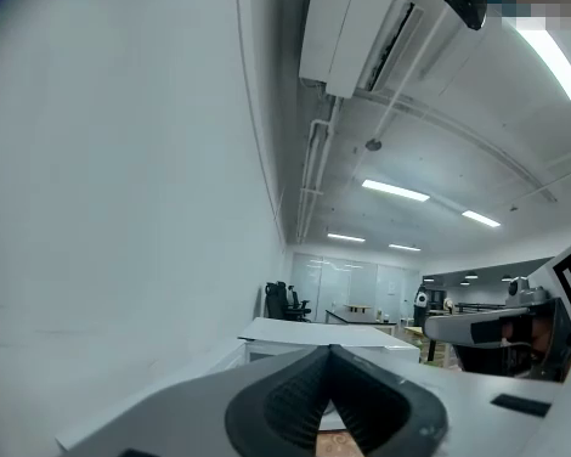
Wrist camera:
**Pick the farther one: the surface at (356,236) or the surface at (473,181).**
The surface at (356,236)

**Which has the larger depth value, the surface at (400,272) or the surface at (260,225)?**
The surface at (400,272)

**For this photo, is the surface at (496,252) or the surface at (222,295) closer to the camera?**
The surface at (222,295)

